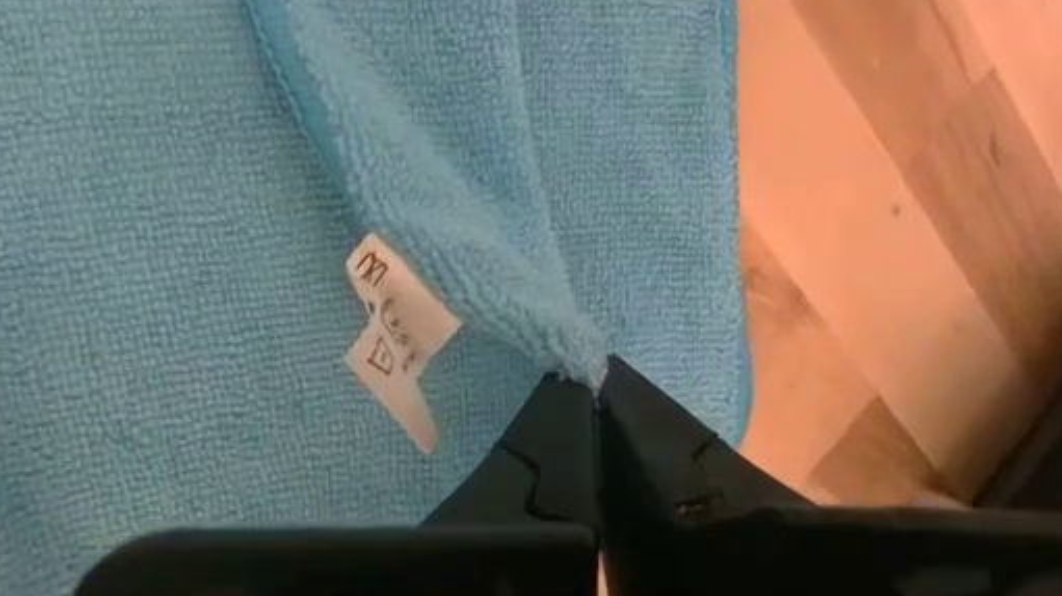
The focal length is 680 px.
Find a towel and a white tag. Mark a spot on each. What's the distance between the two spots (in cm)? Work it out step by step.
Towel: at (186, 84), depth ≈ 11.8 cm
White tag: at (412, 327), depth ≈ 12.8 cm
Difference across the image ≈ 5.8 cm
Depth difference = 12.8 − 11.8 = 1.0 cm
Distance = √(difference across the image² + depth difference²) = √(5.8² + 1.0²) = 5.9 cm
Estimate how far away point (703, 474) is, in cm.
6.7
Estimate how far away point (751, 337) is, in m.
0.172
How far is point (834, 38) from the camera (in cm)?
17.0
